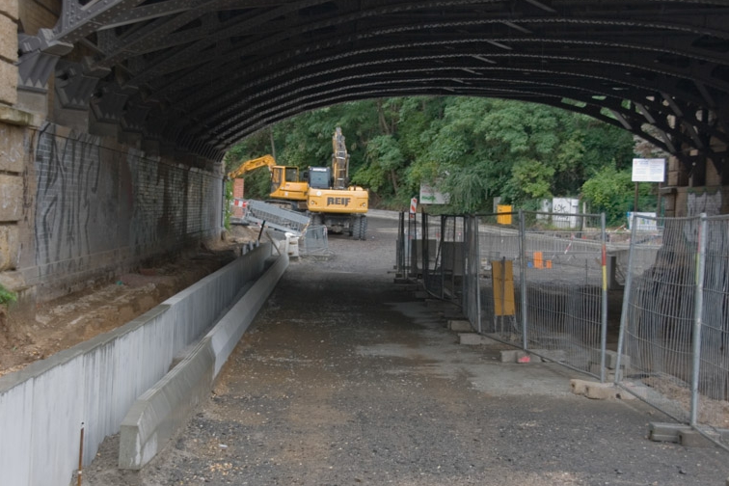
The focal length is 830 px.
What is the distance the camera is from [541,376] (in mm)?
11152

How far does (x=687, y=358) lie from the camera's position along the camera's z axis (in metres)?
8.56

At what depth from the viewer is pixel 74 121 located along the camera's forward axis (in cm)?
1303

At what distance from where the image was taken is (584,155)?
58.2 m

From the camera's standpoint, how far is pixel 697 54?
18939 millimetres

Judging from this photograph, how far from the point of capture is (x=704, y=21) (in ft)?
56.8

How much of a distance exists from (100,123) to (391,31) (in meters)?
6.66

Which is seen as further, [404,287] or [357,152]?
[357,152]

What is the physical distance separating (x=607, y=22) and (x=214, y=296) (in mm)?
9382

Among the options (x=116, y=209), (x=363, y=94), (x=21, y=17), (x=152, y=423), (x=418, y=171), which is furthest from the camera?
(x=418, y=171)

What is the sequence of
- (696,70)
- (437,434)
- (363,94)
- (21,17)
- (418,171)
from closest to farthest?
(437,434) < (21,17) < (696,70) < (363,94) < (418,171)

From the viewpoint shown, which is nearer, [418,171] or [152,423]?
[152,423]

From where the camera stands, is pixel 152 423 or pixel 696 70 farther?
pixel 696 70

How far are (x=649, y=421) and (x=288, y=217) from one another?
114ft

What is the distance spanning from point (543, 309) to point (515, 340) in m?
0.80

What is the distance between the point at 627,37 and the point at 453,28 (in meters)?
3.95

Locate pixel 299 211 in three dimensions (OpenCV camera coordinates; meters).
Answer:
(-3.81, -1.83, 48.51)

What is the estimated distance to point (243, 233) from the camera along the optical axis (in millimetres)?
42071

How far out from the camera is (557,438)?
804 centimetres

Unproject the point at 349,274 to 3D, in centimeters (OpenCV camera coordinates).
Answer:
(-51, 106, 2811)

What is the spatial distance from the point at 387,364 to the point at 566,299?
2684 millimetres

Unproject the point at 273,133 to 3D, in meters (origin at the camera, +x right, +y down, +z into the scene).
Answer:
(-8.73, -10.46, 79.64)

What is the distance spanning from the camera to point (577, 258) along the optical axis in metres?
11.4
